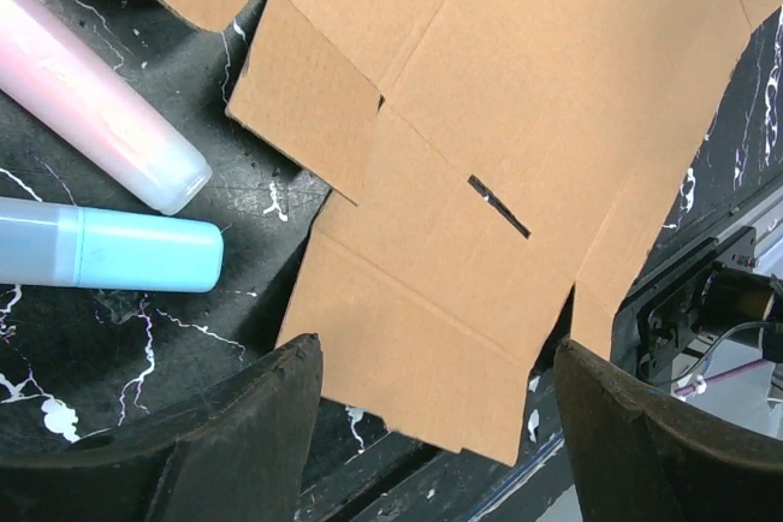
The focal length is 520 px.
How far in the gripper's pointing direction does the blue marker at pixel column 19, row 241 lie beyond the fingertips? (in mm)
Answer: About 16 mm
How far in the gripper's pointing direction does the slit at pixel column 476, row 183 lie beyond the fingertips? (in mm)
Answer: About 125 mm
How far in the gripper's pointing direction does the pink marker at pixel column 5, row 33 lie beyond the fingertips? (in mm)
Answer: About 48 mm
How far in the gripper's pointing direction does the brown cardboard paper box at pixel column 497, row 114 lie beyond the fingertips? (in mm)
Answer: About 149 mm
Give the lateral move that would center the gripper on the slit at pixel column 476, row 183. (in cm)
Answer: 1.9 cm to the right
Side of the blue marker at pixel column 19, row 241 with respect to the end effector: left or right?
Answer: Left
